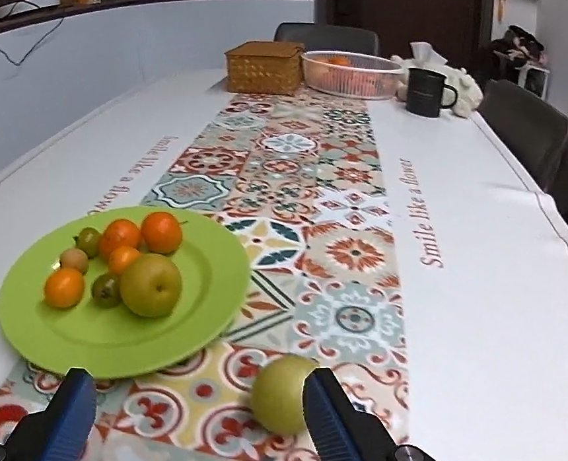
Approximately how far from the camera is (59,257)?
0.35m

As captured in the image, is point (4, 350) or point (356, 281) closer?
point (4, 350)

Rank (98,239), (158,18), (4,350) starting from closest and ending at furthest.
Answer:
(4,350)
(98,239)
(158,18)

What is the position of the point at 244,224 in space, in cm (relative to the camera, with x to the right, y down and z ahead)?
(-4.2, -0.7, 43.5)

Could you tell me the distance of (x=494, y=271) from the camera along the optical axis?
0.40m

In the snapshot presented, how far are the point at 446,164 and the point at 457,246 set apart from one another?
24.1 cm

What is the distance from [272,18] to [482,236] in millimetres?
1684

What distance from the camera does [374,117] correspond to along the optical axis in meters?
0.80

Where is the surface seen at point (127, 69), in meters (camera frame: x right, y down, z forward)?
(-0.724, -0.805, 1.771)

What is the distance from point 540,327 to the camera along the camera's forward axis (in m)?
0.33

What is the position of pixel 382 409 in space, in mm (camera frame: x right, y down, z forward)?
(72, 119, 256)

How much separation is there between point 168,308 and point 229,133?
1.458ft

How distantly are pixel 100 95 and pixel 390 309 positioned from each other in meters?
1.65

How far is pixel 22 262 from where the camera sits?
0.33 meters

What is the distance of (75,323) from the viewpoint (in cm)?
28.9

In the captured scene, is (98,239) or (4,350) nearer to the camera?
(4,350)

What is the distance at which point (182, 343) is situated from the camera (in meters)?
0.27

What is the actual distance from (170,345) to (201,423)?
0.200 feet

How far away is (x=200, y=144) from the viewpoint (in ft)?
2.05

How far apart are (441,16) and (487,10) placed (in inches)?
12.07

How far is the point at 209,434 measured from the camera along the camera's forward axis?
0.754ft

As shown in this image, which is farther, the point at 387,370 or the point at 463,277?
the point at 463,277

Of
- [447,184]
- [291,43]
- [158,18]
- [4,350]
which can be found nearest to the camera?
[4,350]
